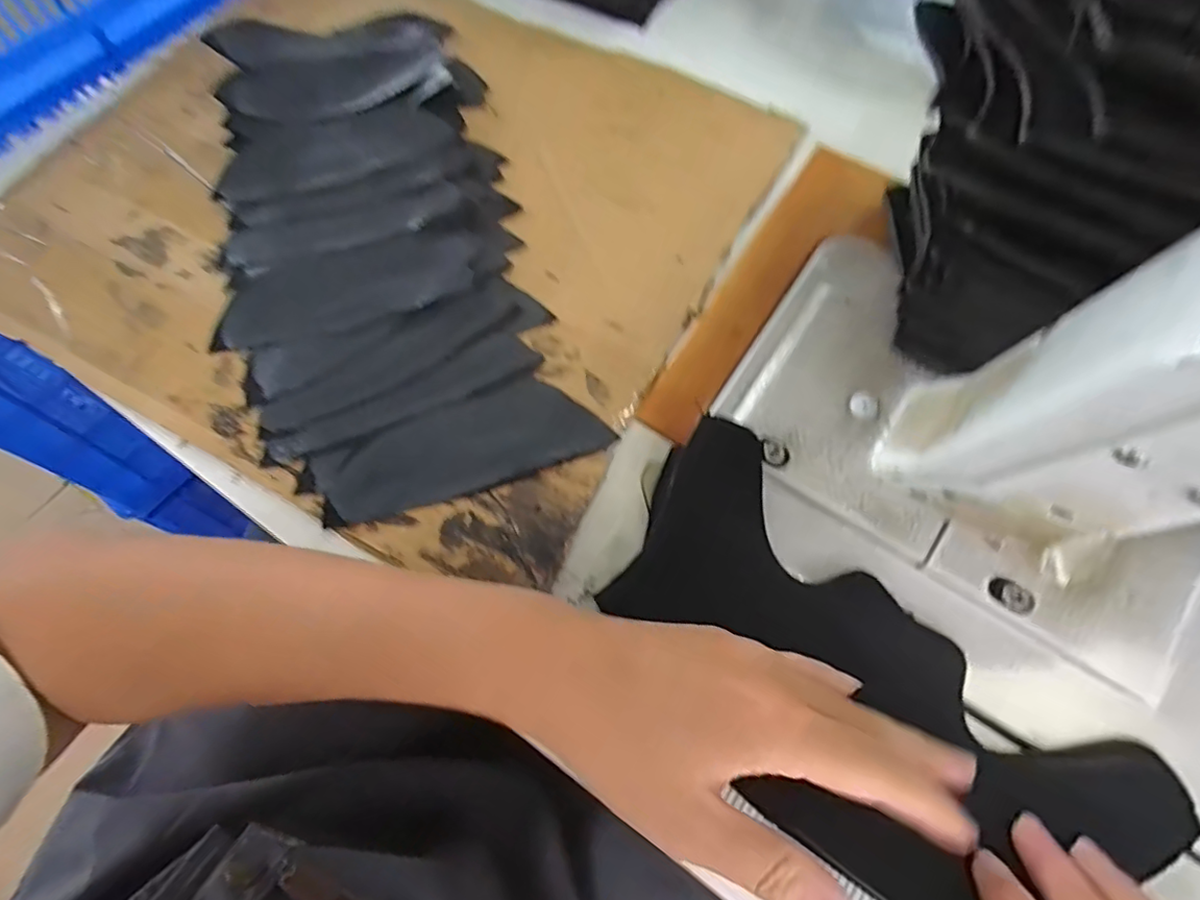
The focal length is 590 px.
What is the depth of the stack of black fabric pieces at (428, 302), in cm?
32.9
